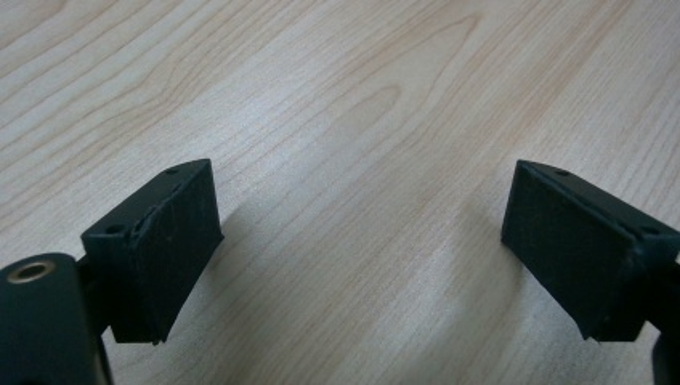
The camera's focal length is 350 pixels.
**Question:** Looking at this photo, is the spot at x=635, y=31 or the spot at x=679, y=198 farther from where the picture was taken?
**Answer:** the spot at x=635, y=31

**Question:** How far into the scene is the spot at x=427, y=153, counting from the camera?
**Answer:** Its depth is about 11.2 cm.

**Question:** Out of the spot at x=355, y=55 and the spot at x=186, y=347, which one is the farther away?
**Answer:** The spot at x=355, y=55, by depth.

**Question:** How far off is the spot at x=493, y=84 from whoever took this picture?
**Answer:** Looks like 12.3 cm.

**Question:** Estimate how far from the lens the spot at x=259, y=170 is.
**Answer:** The depth is 10.9 cm.

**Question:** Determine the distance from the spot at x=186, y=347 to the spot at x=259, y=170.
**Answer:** About 5.3 cm.

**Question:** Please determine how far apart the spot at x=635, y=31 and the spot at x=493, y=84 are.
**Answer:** 6.6 cm

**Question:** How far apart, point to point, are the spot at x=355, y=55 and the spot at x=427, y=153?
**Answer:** It's about 4.6 cm.

